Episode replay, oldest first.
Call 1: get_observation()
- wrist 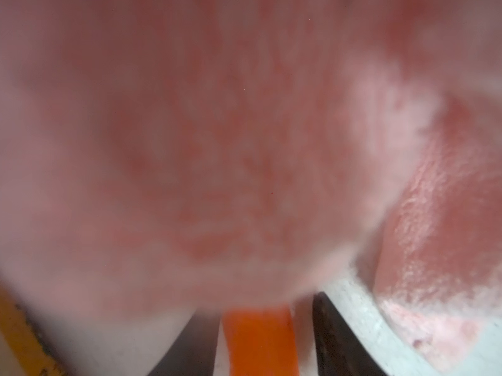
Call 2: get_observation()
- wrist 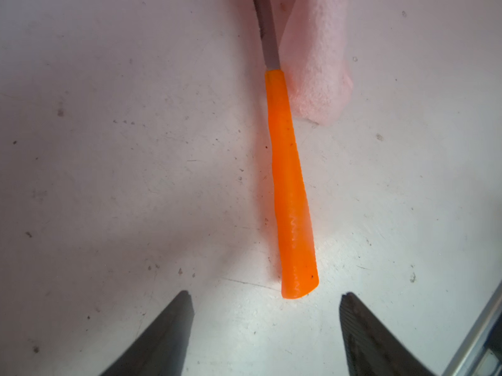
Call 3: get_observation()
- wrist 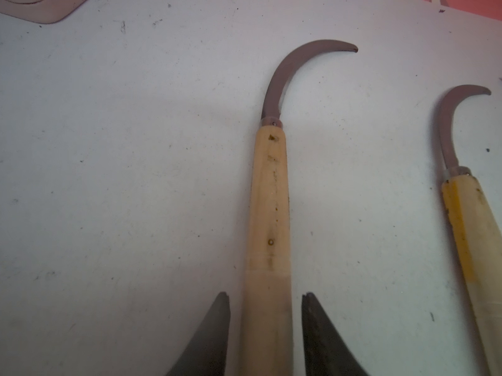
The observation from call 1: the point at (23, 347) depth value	0.11 m
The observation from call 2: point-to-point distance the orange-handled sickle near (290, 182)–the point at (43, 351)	0.18 m
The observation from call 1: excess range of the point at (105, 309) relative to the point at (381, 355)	0.02 m
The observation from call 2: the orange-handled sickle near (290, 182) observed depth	0.14 m
